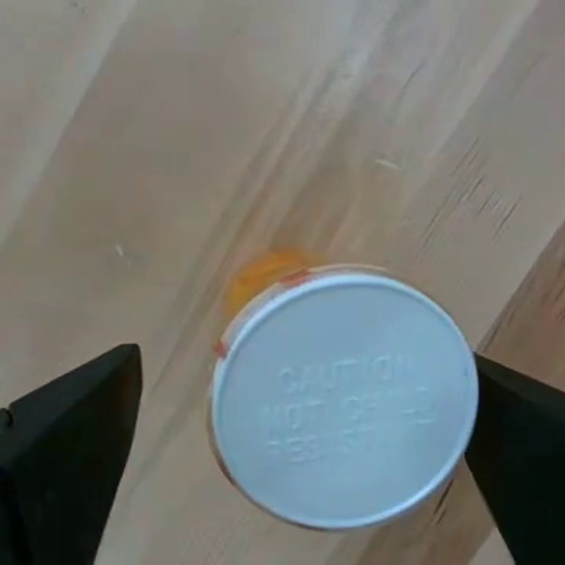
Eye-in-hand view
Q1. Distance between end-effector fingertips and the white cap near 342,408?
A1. 2.7 centimeters

